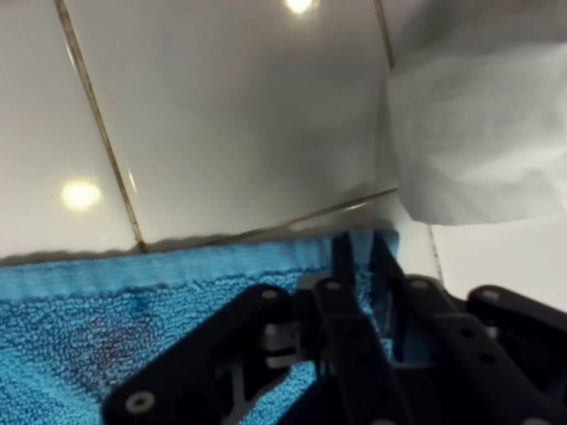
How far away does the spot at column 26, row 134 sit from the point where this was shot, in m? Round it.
0.15 meters
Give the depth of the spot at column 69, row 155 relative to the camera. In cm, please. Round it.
15 centimeters
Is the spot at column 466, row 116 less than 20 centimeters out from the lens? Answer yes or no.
Yes
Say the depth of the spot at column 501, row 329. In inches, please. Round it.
4 inches
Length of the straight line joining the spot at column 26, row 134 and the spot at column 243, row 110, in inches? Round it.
3 inches
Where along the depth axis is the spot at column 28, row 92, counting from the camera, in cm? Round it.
15 centimeters
